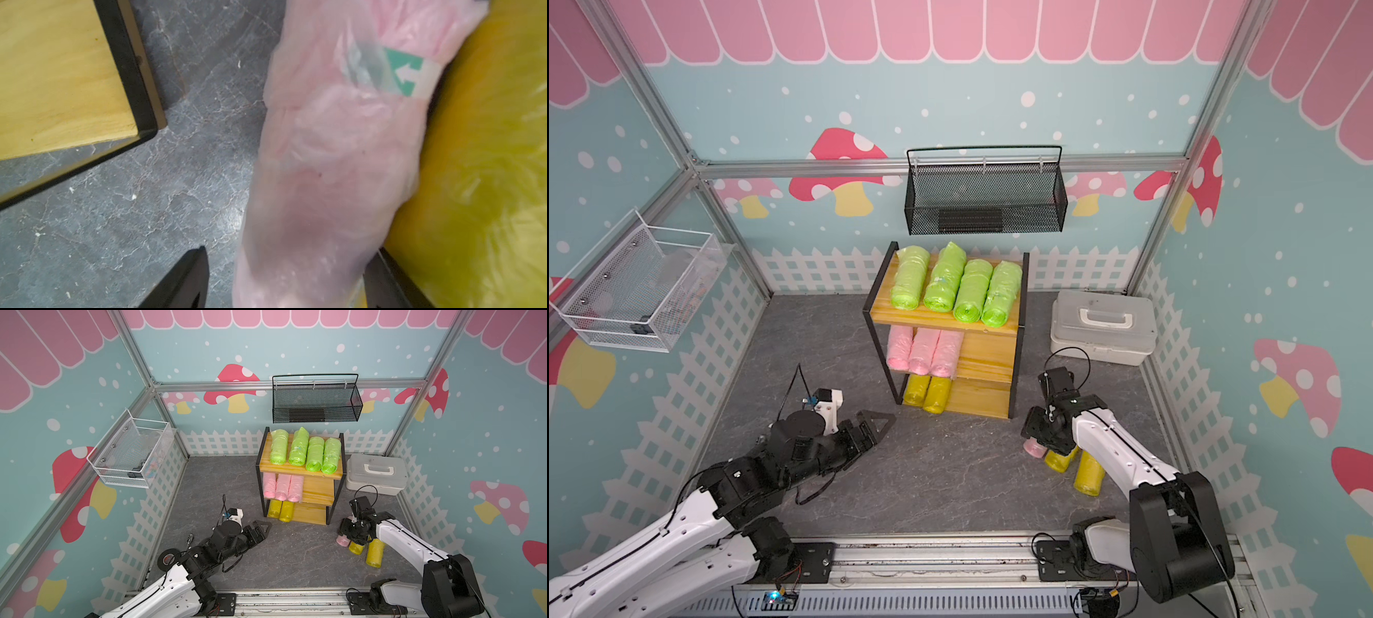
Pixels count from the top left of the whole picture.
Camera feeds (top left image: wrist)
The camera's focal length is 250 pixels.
left or right from the jaws to the yellow roll near column 532, row 141: right
Vertical TCP aim correction toward the yellow roll near column 532, row 141 (wrist cam): up
depth reading for the yellow roll near column 532, row 141: 64 mm
